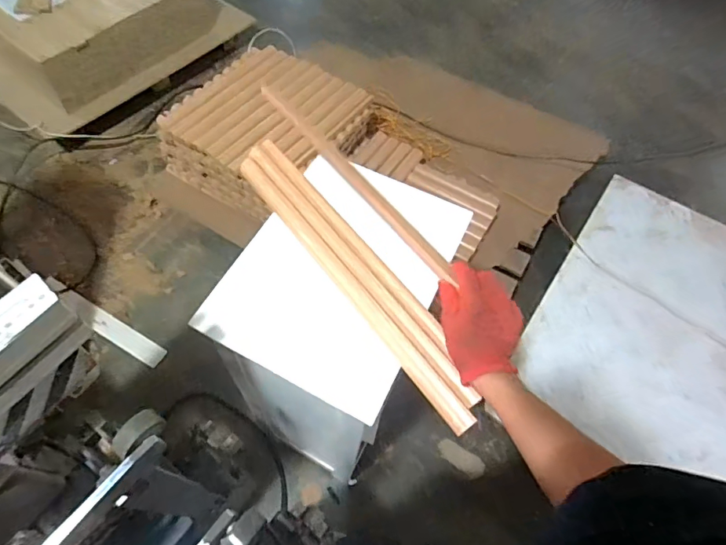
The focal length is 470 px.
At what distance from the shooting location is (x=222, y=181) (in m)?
1.539

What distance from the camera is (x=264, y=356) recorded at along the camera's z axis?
0.666 metres

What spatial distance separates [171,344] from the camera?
5.212 feet

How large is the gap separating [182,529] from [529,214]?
1.413 metres

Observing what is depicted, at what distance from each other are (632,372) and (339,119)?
49.20 inches

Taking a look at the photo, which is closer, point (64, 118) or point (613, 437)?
point (613, 437)

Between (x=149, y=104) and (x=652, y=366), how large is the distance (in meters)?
2.230

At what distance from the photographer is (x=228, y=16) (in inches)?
83.38

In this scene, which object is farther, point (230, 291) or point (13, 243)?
point (13, 243)

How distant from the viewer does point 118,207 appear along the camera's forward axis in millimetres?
1753

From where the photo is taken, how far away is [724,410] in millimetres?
1497

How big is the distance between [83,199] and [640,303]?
2005 millimetres

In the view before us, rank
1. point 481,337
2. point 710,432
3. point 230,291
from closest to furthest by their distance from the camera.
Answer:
point 481,337 → point 230,291 → point 710,432

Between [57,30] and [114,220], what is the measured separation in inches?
29.74

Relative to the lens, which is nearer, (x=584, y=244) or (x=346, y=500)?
(x=346, y=500)

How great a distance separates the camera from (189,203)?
178.2 centimetres

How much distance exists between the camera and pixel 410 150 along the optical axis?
5.631ft

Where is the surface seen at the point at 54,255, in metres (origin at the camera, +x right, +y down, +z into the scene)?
(-1.082, -0.060, 1.594)

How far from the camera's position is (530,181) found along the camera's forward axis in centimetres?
195.1

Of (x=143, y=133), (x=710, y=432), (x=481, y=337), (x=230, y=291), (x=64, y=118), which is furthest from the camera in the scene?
(x=143, y=133)

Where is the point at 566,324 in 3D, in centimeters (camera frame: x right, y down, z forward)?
(67.5, 17.1, 162.4)

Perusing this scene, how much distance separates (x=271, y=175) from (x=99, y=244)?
46.32 inches

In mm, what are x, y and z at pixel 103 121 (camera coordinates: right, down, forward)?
(-1115, -648, 1934)
